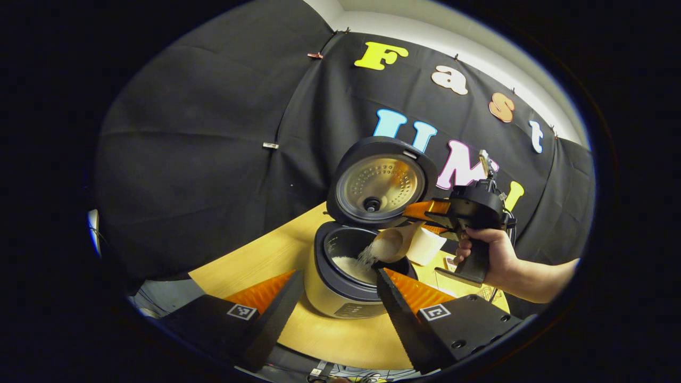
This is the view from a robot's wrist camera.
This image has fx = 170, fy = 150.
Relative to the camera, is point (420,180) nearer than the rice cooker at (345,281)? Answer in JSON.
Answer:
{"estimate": false}
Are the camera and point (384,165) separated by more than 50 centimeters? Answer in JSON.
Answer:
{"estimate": false}
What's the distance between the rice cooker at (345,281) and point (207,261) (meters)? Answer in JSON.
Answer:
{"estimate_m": 0.887}
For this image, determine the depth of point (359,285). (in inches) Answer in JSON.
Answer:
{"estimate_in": 9.8}
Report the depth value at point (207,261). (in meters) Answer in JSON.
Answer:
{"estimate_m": 0.659}
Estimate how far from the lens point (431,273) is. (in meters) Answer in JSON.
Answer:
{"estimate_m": 0.552}
